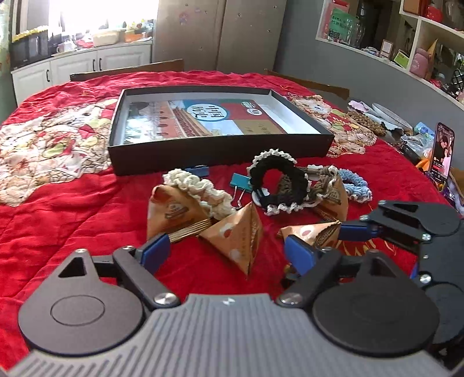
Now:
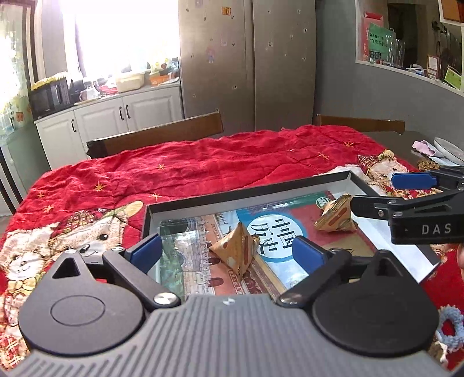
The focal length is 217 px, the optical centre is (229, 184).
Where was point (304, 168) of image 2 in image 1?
hidden
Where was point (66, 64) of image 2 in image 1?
[48, 19]
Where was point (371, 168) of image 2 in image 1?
[296, 100]
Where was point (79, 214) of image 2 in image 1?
[67, 108]
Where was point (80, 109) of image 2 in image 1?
[56, 60]
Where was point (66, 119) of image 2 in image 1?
[42, 69]
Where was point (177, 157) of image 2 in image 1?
[146, 79]
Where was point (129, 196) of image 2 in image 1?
[107, 97]
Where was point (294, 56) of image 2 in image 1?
[260, 28]
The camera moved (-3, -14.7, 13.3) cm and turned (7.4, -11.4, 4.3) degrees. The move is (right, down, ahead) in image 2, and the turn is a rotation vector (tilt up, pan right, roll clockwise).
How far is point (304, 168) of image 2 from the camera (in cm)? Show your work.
Match in image 1: hidden, so can't triangulate
Depth by eye ~ 40.6 cm
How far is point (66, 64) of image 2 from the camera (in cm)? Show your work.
Match in image 1: (48, 19)
Lens distortion: too large to triangulate
Depth by eye ~ 137.0 cm
